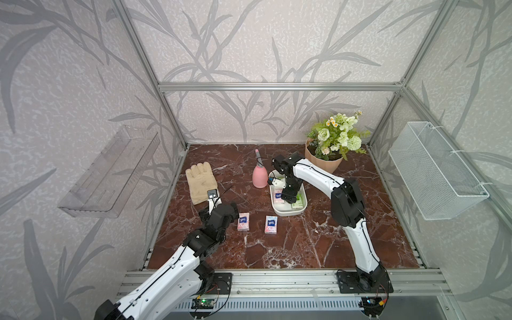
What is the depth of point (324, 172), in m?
0.64
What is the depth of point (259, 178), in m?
1.00
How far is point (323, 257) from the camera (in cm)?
81.4
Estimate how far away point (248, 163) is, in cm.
113.4
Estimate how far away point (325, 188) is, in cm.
60.3
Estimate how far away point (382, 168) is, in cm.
116.3
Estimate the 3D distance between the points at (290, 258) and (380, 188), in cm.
60.1
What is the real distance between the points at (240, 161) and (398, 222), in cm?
85.1
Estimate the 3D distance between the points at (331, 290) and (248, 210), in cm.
46.7
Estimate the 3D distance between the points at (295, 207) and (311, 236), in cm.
14.5
